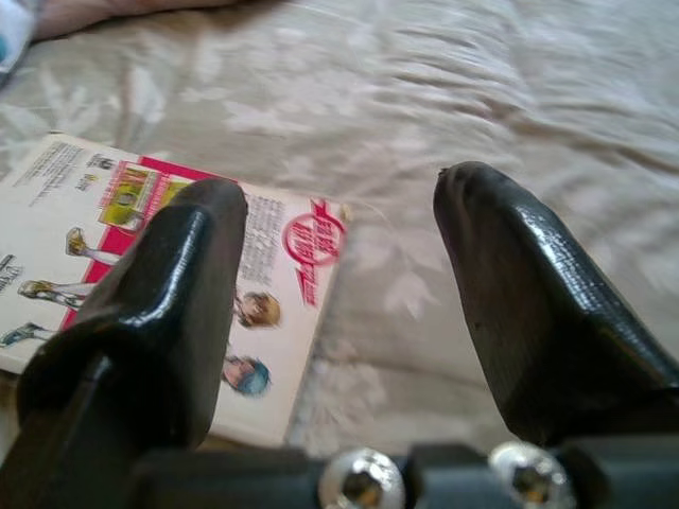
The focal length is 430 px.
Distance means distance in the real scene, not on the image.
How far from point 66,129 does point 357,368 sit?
26.4 cm

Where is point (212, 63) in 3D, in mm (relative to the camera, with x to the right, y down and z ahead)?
(-108, -164, 367)

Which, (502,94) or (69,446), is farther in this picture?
(502,94)

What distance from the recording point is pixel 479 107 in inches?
14.61

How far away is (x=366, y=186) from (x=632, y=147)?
0.241 m

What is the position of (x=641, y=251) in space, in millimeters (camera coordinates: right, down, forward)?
(209, 1, 287)

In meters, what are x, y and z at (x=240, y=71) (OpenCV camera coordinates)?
(-0.083, -0.155, 0.365)

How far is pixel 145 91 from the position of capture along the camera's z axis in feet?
1.103

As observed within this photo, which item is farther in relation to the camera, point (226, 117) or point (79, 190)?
point (226, 117)

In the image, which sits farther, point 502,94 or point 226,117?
point 502,94

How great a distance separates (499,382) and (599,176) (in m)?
0.323

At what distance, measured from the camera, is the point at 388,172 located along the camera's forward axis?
1.024ft

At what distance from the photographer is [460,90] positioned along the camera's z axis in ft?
1.257

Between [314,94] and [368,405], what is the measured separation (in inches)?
10.10

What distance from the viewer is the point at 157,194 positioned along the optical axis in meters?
0.269

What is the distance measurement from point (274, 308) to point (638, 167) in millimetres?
315

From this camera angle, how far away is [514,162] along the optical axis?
1.091 feet

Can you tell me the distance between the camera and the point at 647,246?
29.0 centimetres

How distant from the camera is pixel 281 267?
0.254 m

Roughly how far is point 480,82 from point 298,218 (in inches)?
9.51

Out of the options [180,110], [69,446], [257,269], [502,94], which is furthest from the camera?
[502,94]

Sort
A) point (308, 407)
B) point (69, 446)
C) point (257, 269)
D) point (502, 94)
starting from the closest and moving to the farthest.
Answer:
1. point (69, 446)
2. point (308, 407)
3. point (257, 269)
4. point (502, 94)

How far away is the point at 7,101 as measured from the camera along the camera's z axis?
31.1cm
